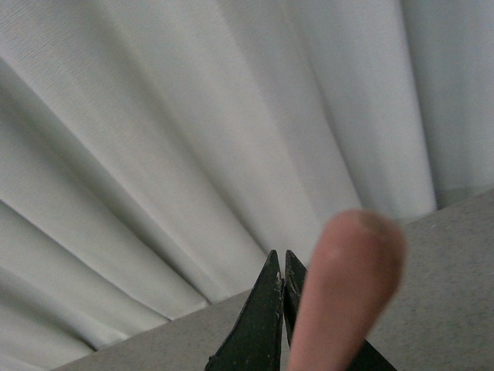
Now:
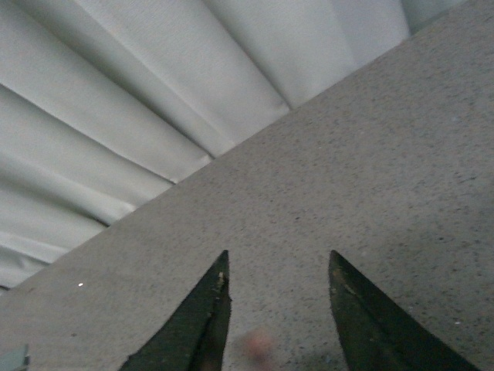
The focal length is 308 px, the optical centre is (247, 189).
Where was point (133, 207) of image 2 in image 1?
[126, 336]
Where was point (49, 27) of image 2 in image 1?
[107, 206]
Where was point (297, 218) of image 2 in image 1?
out of view
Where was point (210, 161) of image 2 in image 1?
[206, 305]
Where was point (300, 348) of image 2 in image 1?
out of view
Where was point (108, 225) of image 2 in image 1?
[96, 349]
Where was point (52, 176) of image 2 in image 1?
[64, 306]
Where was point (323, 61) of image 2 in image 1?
[308, 246]
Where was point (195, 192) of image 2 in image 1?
[189, 335]
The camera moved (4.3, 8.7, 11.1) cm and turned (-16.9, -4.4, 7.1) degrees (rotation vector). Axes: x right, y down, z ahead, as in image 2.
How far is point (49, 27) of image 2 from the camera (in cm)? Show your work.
In image 1: (107, 206)
Lens distortion: small
Without the rotation = (107, 206) rotated by (16.9, 4.4, -7.1) degrees = (130, 131)
Shift in y = 131 − 27 = 104 px
Pixels from centre = 131 − 189 = -58 px
Depth = (focal length × move down − pixels from centre × move ahead) / shift = (308 × 8.7 − (-58) × 11.1) / 104 = (2679.6 − (-643.8)) / 104 = 3323.4 / 104 = 32.0 cm
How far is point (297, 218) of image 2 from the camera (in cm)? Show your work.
In image 1: out of view, so can't triangulate
Estimated depth ≈ 33.9 cm
